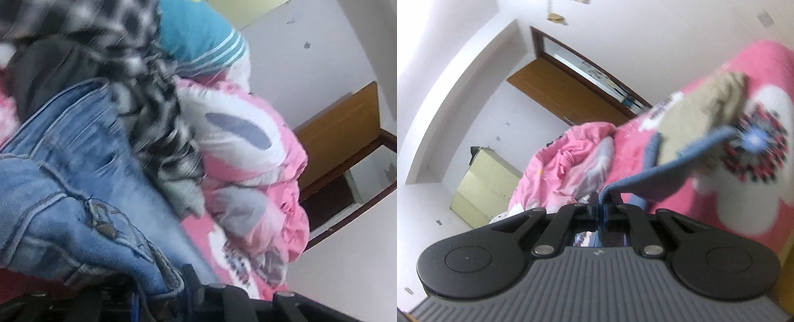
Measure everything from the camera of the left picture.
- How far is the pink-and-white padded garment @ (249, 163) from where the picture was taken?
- 763 mm.
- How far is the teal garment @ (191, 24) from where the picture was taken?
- 651 mm.
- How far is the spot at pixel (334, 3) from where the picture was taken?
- 2477 mm.
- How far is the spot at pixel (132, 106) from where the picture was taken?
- 430 mm.
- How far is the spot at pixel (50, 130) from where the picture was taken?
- 283 mm.
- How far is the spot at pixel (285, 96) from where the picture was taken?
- 2780 mm.
